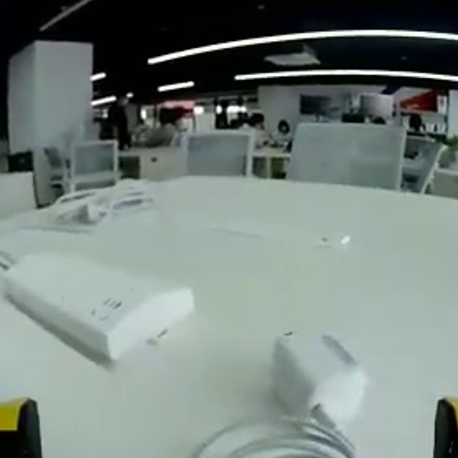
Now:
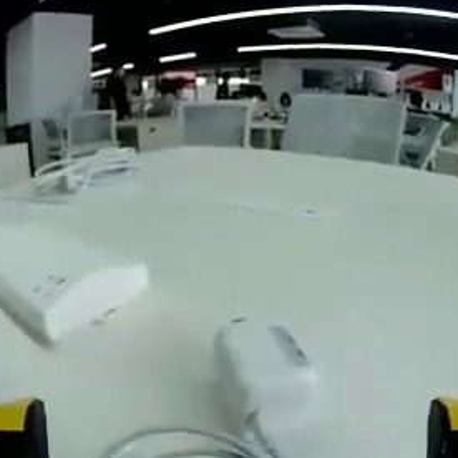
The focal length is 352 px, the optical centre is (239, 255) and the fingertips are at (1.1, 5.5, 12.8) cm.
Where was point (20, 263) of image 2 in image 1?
[67, 288]
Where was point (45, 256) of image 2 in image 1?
[90, 282]
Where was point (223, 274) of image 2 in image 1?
[259, 297]
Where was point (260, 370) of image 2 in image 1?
[318, 370]
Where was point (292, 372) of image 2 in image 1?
[345, 370]
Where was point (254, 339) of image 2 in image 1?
[308, 346]
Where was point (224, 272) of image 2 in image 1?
[260, 295]
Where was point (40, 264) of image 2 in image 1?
[89, 290]
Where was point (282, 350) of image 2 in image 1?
[335, 353]
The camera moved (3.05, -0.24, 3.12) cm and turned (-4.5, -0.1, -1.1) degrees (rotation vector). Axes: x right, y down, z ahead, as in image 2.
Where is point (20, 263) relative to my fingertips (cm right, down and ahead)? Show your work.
In image 1: (67, 288)
Lens distortion: too large to triangulate
Depth by eye ≈ 24.5 cm
Right of the camera ≈ -17.6 cm
Down from the camera ≈ 0.6 cm
Offset = (right, down, depth) - fingertips = (-17.6, 0.6, 24.5) - (1.1, 5.5, 12.8) = (-18.7, -4.9, 11.7) cm
Between the fingers? no
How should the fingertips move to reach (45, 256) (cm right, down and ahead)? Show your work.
In image 1: (90, 282)
Lens distortion: too large to triangulate
Depth by eye ≈ 25.1 cm
Right of the camera ≈ -15.5 cm
Down from the camera ≈ 0.0 cm
Offset = (right, down, depth) - fingertips = (-15.5, 0.0, 25.1) - (1.1, 5.5, 12.8) = (-16.6, -5.5, 12.3) cm
Between the fingers? no
